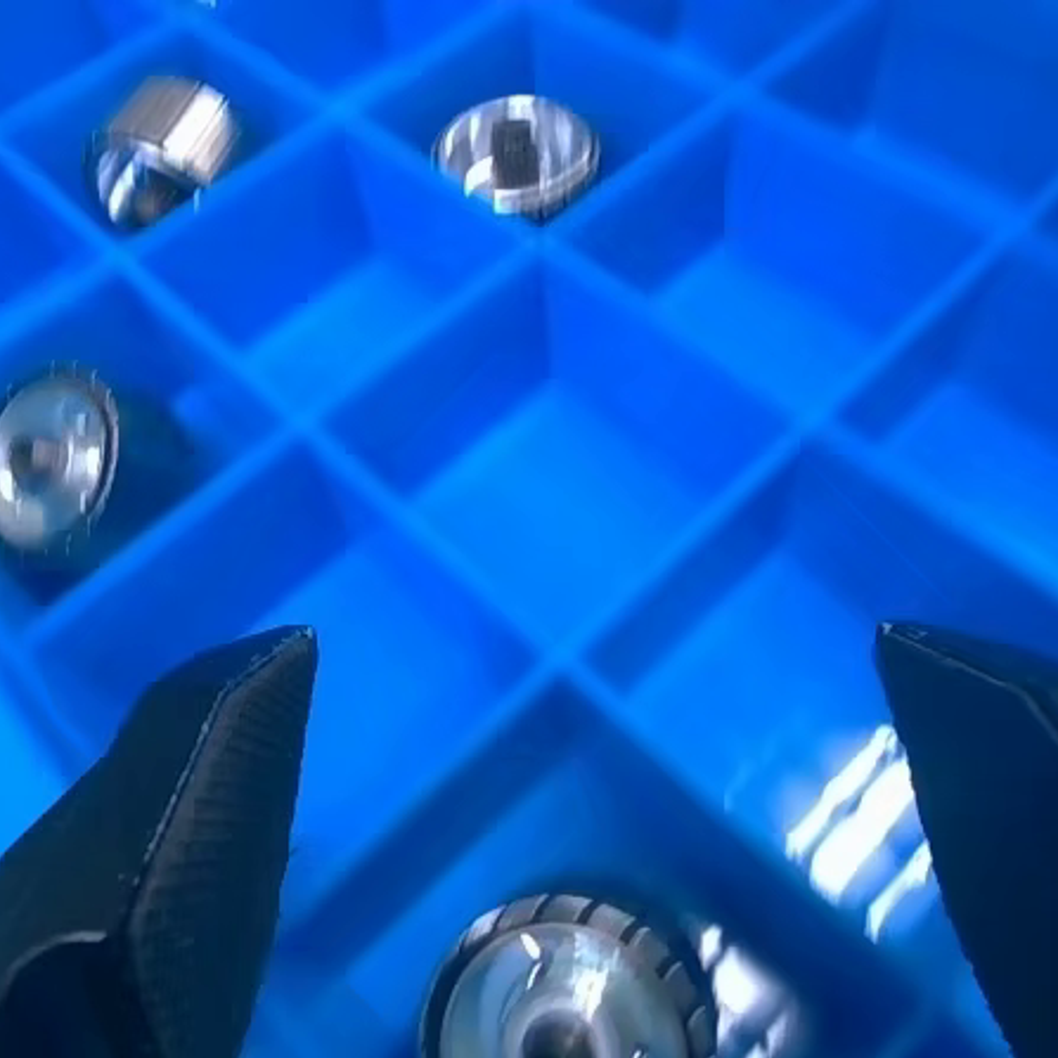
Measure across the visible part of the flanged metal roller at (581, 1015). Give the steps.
Actual size ≈ 3.6 cm
Edge pixels: (424, 1015), (715, 1015)
Size in the image = 715 − 424 = 291 px
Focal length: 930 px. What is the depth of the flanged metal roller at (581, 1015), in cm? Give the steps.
Depth = focal length × actual size / size in the image = 930 × 3.6 / 291 = 11.5 cm
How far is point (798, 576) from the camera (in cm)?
15.7
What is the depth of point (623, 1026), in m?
0.111
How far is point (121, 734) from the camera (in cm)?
7.4
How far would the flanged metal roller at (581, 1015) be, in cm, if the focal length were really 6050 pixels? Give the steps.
Depth = focal length × actual size / size in the image = 6050 × 3.6 / 291 = 74.8 cm
